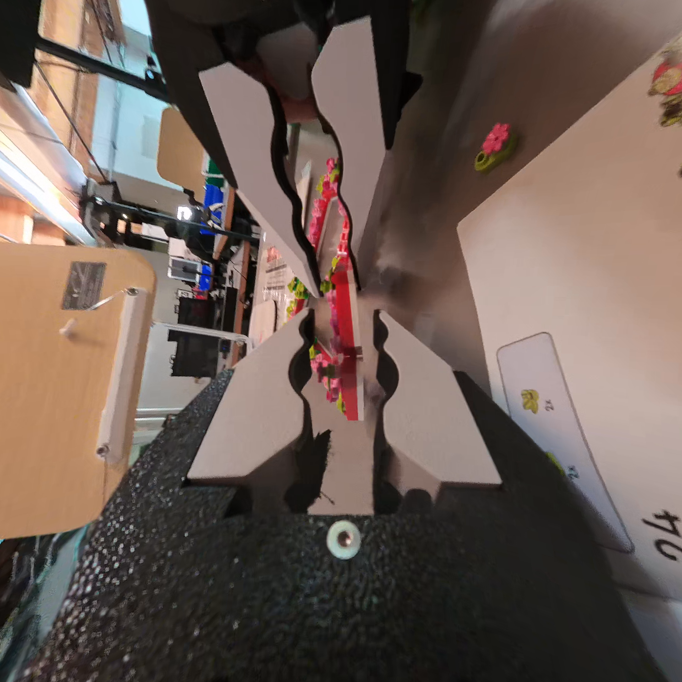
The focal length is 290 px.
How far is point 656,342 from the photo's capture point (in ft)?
0.220

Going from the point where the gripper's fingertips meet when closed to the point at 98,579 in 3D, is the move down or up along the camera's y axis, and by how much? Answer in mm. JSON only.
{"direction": "down", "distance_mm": 55}

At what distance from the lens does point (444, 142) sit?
0.138 meters

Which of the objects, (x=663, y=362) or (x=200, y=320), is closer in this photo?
(x=663, y=362)

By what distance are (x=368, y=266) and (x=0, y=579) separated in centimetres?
745.7

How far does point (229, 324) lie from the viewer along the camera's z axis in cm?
157.1

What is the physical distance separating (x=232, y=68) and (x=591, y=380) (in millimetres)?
160

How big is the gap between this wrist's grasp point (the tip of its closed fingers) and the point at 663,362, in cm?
11.6

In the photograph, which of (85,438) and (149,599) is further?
(85,438)

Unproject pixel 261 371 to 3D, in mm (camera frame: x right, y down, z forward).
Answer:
(-26, 10, 93)

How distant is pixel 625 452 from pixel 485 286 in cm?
6.5

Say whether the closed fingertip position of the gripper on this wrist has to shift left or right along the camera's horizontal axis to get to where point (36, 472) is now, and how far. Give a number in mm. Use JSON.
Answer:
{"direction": "left", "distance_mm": 324}

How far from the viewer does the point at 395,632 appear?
0.040 meters

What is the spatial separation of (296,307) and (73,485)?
0.310 m

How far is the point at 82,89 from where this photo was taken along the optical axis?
497.4cm

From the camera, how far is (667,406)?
64mm

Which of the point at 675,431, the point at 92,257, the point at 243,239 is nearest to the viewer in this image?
the point at 675,431

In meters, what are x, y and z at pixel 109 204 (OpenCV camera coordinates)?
(-1.020, -0.602, 1.262)

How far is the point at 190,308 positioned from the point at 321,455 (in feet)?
11.067

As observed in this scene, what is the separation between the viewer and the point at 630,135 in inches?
3.00

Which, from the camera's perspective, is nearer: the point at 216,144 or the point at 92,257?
the point at 216,144

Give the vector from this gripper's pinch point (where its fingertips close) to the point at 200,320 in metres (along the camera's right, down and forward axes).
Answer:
(-1.543, -0.205, 2.981)

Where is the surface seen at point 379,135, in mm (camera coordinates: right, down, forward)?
(16, -83, 116)

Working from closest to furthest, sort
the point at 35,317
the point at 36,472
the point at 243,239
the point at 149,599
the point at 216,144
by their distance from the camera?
the point at 149,599 < the point at 216,144 < the point at 36,472 < the point at 35,317 < the point at 243,239

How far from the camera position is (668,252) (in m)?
0.067

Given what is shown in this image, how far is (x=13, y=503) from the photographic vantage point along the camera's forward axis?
0.292 meters

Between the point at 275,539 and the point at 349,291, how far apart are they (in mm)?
107
